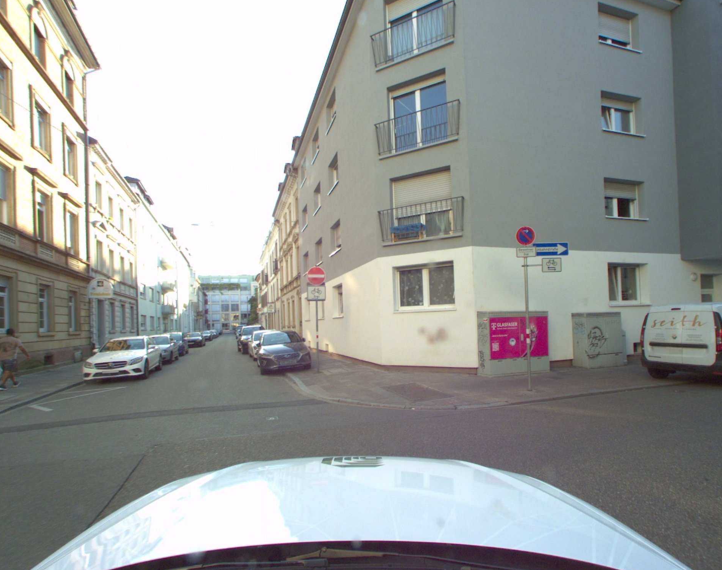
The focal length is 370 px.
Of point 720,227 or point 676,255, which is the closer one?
point 720,227

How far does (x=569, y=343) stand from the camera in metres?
11.0

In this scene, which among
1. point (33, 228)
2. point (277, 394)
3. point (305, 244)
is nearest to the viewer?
point (277, 394)

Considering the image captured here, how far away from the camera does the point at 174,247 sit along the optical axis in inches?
1957

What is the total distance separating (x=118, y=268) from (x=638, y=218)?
29.1 metres

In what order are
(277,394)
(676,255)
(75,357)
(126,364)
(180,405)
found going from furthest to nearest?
1. (75,357)
2. (676,255)
3. (126,364)
4. (277,394)
5. (180,405)

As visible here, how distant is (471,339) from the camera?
991cm

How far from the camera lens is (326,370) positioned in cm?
1214

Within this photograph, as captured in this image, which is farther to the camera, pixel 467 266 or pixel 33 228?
pixel 33 228

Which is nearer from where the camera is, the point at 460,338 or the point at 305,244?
the point at 460,338

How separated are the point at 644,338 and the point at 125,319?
29947mm

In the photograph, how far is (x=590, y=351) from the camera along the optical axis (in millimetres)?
10598

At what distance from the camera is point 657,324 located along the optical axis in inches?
348

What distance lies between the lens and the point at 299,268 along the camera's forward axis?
2547 cm

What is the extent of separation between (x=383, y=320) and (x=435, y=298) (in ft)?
5.39

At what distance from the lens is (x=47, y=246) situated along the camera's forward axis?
15.3 m

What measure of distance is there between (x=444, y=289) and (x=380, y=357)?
2748 millimetres

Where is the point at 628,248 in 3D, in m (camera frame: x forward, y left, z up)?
(12.11, -8.38, 1.10)

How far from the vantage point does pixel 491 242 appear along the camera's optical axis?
10.3m

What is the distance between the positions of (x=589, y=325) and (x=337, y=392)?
747cm

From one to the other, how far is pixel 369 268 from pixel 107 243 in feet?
66.9

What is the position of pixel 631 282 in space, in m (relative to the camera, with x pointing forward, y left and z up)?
(14.06, -9.93, 0.06)

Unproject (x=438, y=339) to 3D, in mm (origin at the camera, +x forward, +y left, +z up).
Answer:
(10284, -2143, -1511)
